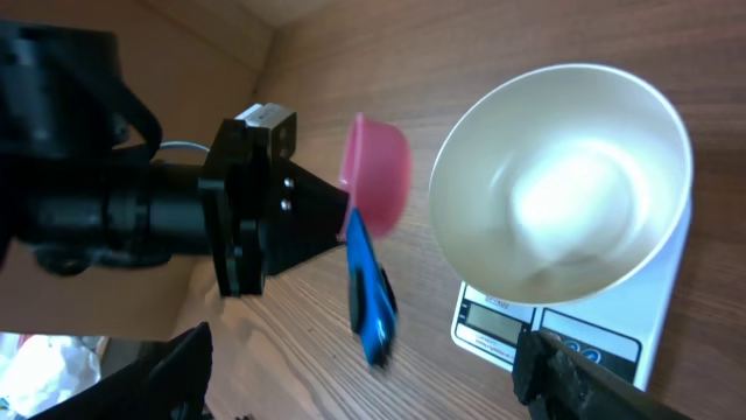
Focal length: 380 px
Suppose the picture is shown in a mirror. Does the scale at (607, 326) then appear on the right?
No.
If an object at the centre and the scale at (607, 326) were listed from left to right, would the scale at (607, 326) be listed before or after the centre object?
After.
